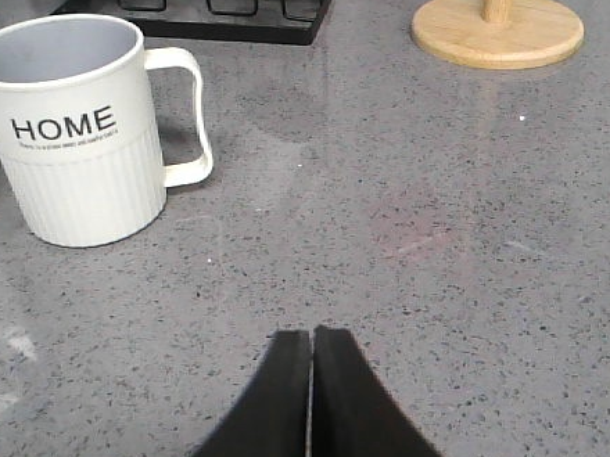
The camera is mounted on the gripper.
(1) Which one is farther, camera-wise: the spot at x=548, y=177 or the spot at x=160, y=25?
Solution: The spot at x=160, y=25.
(2) In this picture, how far from the camera is the spot at x=570, y=141? No need to be exact. Say it as you would aloud.
Solution: Forty-three centimetres.
(3) In this picture, how far from the camera is the spot at x=545, y=398? No need to be exact. Say it as you would aloud.
Solution: Twenty-eight centimetres.
(4) How far is the spot at x=32, y=272 from me, looking through this camera? No need to be exact. Say it as you would aloud.
Solution: Thirty-five centimetres.
(5) Determine whether the spot at x=110, y=7 is positioned at a distance of less than 90 centimetres from the camera. Answer yes or no.
Solution: Yes.
(6) How far back from the lens is the spot at x=107, y=193? No need to be exact. Say it as you would aloud.
Solution: Thirty-four centimetres.
(7) Between the spot at x=107, y=193 and the spot at x=160, y=25, how far is it? No need to be exact. Say it as you would aloud.
Solution: Twenty-eight centimetres.
